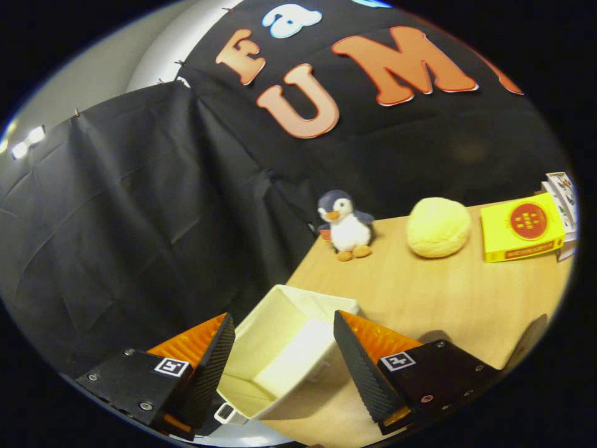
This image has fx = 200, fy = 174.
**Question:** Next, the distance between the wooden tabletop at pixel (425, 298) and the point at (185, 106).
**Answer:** Approx. 52.4 inches.

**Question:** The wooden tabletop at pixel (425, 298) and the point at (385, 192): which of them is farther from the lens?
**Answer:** The point at (385, 192).

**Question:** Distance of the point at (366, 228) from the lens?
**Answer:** Approx. 23.1 inches.

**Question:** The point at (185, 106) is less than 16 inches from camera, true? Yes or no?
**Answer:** No.

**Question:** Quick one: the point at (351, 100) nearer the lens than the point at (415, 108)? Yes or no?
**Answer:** No.

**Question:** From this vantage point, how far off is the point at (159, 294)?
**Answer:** Approx. 24.7 inches.

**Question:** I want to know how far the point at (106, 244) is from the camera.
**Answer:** Approx. 21.0 inches.

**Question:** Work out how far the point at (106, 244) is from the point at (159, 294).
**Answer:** Approx. 12.8 inches.

